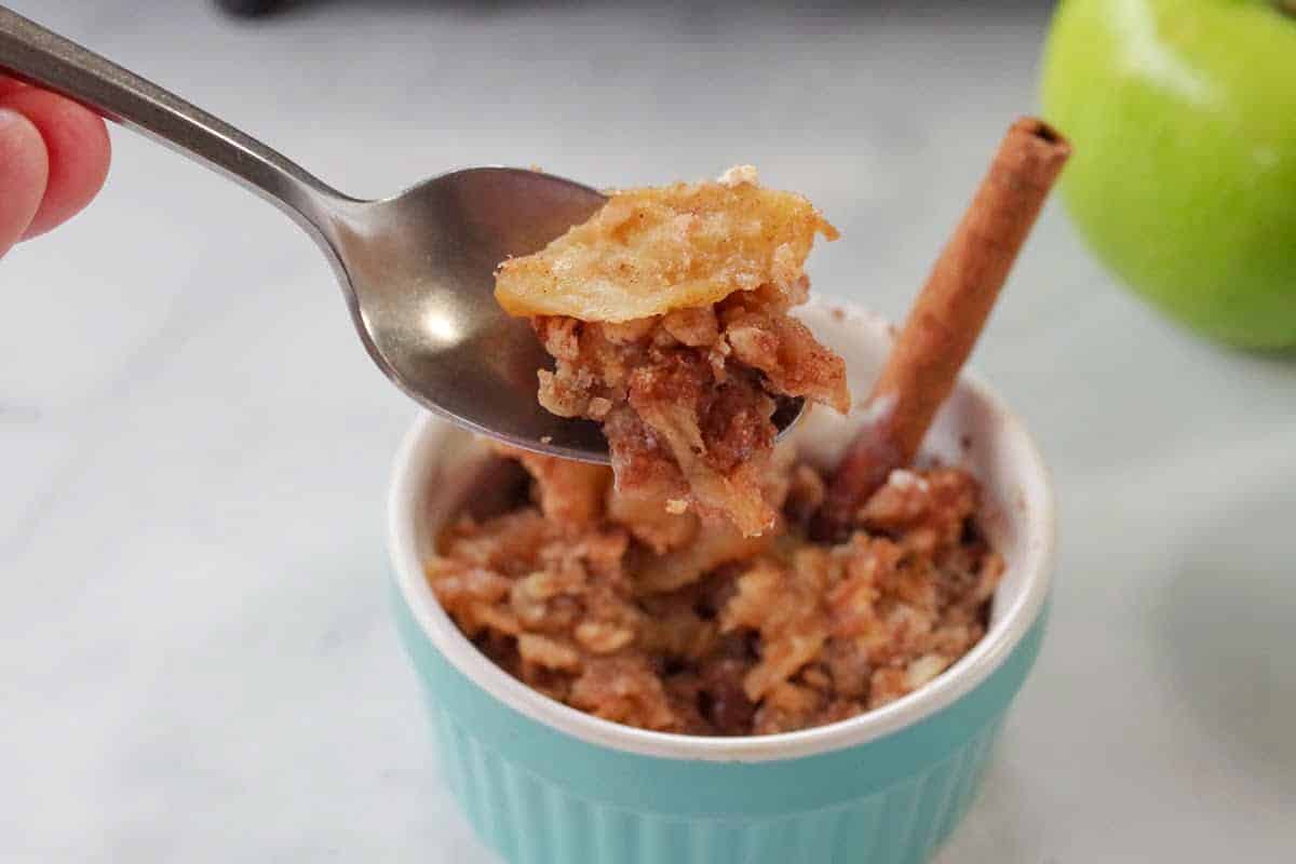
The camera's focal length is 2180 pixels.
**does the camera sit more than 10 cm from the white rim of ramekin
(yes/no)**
Yes.

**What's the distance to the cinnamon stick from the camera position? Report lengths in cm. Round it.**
30 cm.

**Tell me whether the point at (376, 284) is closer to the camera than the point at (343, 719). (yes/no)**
Yes.

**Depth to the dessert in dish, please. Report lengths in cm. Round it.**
30 cm.

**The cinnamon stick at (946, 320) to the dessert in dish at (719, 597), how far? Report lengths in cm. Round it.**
5 cm.

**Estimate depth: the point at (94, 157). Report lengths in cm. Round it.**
29 cm.

